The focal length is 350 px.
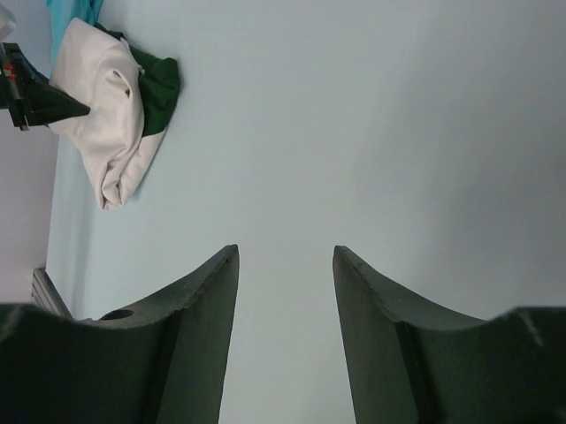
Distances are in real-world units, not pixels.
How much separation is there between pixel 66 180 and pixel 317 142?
0.595m

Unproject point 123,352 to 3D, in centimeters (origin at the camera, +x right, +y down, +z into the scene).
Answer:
(-2.5, 2.4, 5.4)

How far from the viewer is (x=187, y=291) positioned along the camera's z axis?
92mm

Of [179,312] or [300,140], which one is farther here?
[300,140]

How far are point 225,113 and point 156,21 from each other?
206 mm

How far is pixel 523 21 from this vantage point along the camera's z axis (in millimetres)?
212

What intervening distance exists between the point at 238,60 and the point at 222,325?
0.330m

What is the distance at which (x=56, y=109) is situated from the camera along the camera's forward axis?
0.510m

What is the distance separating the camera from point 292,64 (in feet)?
1.088

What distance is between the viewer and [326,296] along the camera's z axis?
1.010ft

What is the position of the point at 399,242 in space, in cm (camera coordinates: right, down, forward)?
(9.7, 3.0, 26.8)

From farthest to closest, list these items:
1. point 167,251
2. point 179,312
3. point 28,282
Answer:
point 28,282 → point 167,251 → point 179,312

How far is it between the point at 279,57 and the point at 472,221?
23.7 centimetres

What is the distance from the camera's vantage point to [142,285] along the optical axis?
50.8 cm

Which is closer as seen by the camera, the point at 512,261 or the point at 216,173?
the point at 512,261

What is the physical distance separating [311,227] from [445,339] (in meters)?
0.269

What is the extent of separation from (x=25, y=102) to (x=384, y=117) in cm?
48.6

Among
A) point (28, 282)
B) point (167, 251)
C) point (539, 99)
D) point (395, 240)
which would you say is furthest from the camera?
point (28, 282)

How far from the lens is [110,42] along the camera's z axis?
478 mm

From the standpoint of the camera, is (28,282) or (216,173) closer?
(216,173)

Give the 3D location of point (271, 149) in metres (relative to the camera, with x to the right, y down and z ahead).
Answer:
(-0.007, -0.057, 0.348)

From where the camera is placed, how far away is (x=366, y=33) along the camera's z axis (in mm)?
283

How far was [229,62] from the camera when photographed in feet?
1.262
